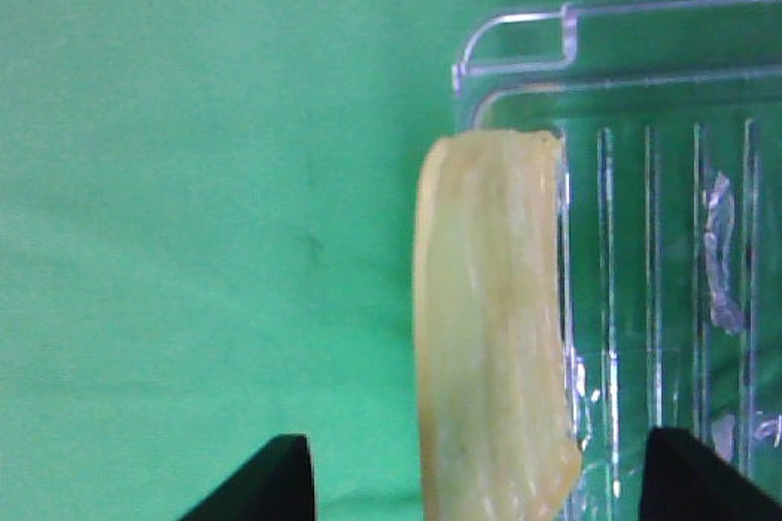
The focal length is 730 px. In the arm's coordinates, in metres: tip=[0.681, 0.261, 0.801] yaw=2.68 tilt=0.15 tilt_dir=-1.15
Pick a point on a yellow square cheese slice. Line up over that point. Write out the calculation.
Yellow square cheese slice: at (492, 340)
Spot straight below the gripper: (476, 468)
Gap right in the image ≈ 0.001 m
Gap up in the image ≈ 0.018 m
Image right, in the arm's axes = (cos(yaw), sin(yaw)) = (cos(2.68), sin(2.68)) = (-0.895, 0.445)
Image up, in the arm's axes = (-sin(yaw), cos(yaw)) = (-0.445, -0.895)
Move = gap right * image right + gap up * image up = 0.001 * (-0.895, 0.445) + 0.018 * (-0.445, -0.895) = (-0.009, -0.016) m
Target = tip + move = (0.681, 0.261) + (-0.009, -0.016) = (0.672, 0.245) m
Distance to move = sqrt((-0.009)^2 + (-0.016)^2) = 0.018 m
Lined up before the move (within 0.02 m)? 0.018 < 0.02, so yes
